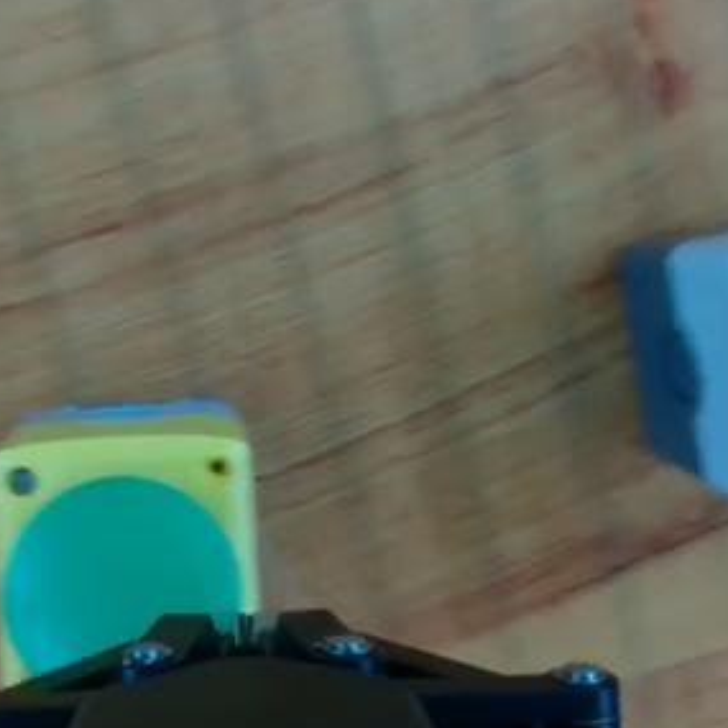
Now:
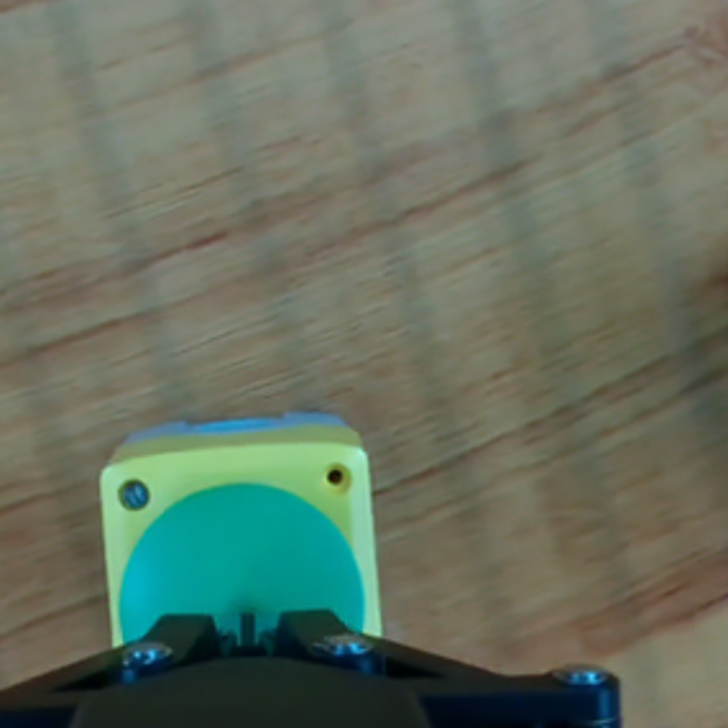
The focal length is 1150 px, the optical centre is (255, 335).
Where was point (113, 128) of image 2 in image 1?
[14, 117]
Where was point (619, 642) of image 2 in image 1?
[490, 622]
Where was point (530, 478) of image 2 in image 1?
[410, 467]
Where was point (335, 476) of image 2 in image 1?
[217, 467]
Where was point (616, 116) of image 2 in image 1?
[502, 124]
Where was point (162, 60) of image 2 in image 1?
[64, 51]
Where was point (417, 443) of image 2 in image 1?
[305, 431]
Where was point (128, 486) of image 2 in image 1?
[16, 473]
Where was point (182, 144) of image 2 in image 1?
[82, 135]
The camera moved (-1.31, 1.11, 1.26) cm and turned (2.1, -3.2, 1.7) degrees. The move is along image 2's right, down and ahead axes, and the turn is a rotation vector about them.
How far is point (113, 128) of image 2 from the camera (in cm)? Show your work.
In image 1: (14, 117)
Lens distortion: small
Without the rotation = (14, 117) rotated by (-2.1, 3.2, -1.7) degrees = (76, 169)
Disparity in y = 169 − 128 = 41 px
Pixels from centre = 169 − 335 = -166 px
Depth = (focal length × move down − pixels from centre × move ahead) ÷ disparity = (1150 × 1.11 − (-166) × 1.26) ÷ 41 = (1276.5 − (-209.16)) ÷ 41 = 1485.66 ÷ 41 = 36.2 cm
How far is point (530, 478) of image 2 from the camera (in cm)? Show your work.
In image 1: (410, 467)
Lens distortion: small
Without the rotation = (410, 467) rotated by (-2.1, 3.2, -1.7) degrees = (481, 506)
Disparity in x = 481 − 530 = -49 px
Pixels from centre = 481 − 255 = 226 px
Depth = (focal length × move right − pixels from centre × move ahead) ÷ disparity = (1150 × (-1.31) − 226 × 1.26) ÷ (-49) = (-1506.5 − 284.76) ÷ (-49) = -1791.26 ÷ (-49) = 36.6 cm
